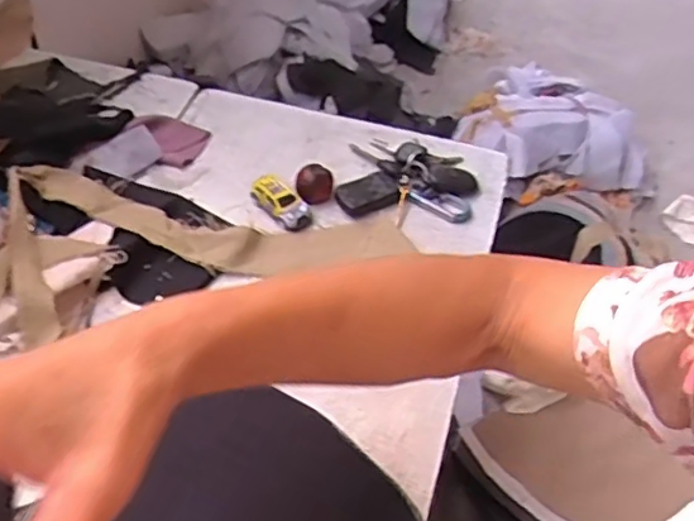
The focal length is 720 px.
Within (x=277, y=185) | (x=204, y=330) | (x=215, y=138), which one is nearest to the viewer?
(x=204, y=330)

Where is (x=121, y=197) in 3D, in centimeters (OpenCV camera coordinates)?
(-20.1, -5.6, 64.7)

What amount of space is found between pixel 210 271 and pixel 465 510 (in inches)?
20.80

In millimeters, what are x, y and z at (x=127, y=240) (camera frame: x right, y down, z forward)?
(-184, -16, 605)

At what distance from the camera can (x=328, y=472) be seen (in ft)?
1.276

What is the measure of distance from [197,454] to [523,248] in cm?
80.1

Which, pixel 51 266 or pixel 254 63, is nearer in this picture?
pixel 51 266

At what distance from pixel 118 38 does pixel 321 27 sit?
37.9 centimetres

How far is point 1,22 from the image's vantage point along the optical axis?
848mm

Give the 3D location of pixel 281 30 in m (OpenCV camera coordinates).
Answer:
(-0.119, -0.416, 1.308)

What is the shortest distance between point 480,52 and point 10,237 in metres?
1.176

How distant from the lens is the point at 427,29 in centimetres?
152.4

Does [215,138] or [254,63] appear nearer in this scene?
[215,138]

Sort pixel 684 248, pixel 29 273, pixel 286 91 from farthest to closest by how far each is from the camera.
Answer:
pixel 286 91, pixel 684 248, pixel 29 273

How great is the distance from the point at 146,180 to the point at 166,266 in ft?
0.363

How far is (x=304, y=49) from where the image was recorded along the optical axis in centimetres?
130.8

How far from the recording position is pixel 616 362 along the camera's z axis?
0.306 metres

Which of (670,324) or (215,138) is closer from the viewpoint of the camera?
(670,324)

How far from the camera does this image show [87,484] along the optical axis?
0.731 feet

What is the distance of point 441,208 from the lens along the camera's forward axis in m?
0.660

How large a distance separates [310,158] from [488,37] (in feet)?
3.284

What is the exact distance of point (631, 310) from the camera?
0.307 meters

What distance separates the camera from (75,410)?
22.4 centimetres
